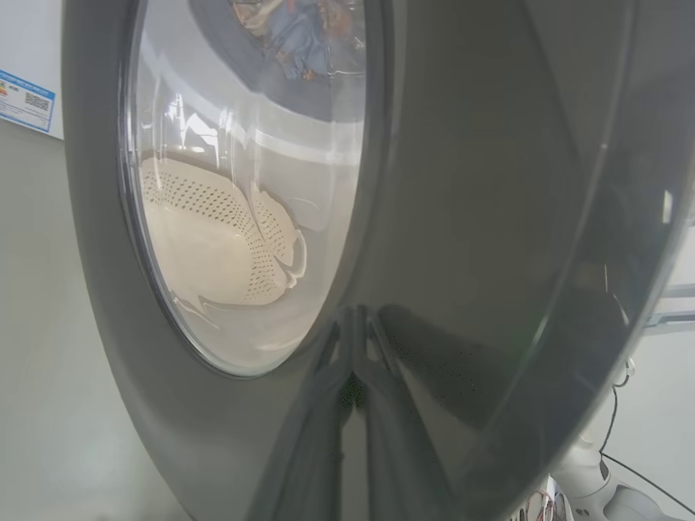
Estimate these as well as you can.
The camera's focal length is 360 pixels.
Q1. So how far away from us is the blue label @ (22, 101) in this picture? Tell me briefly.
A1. The depth is 41.8 cm.

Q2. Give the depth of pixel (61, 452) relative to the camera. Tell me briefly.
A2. 45.6 cm from the camera.

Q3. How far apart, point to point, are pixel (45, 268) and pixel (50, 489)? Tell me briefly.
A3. Around 28.9 cm.

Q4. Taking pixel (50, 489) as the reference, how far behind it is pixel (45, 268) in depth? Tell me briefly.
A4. Estimated 7.4 cm.

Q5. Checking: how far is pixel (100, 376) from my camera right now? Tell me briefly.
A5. The camera is 51.1 cm from pixel (100, 376).

